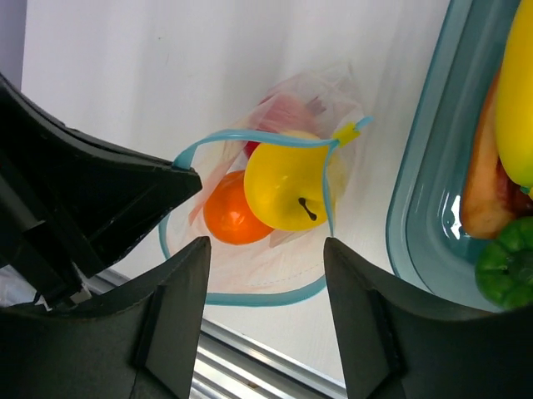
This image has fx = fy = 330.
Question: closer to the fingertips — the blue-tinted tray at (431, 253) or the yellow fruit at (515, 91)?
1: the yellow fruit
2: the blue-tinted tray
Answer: 1

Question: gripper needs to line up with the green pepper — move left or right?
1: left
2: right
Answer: 2

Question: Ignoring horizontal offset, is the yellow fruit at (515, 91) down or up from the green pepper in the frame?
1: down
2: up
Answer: 2

